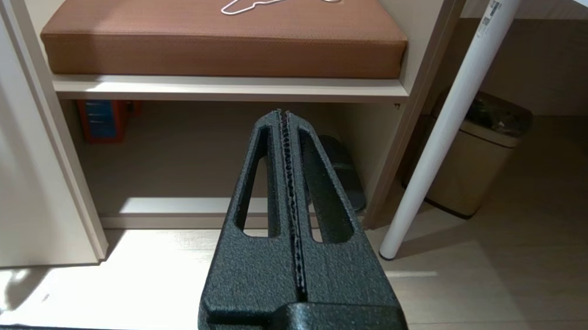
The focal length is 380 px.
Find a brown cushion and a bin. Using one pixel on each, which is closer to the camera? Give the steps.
Brown cushion: at (141, 24), depth: about 69.2 cm
Bin: at (496, 124), depth: about 84.3 cm
Depths: 69.2 < 84.3
Closer: brown cushion
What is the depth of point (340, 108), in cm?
114.1
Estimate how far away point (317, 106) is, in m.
1.284
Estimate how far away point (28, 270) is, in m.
0.860
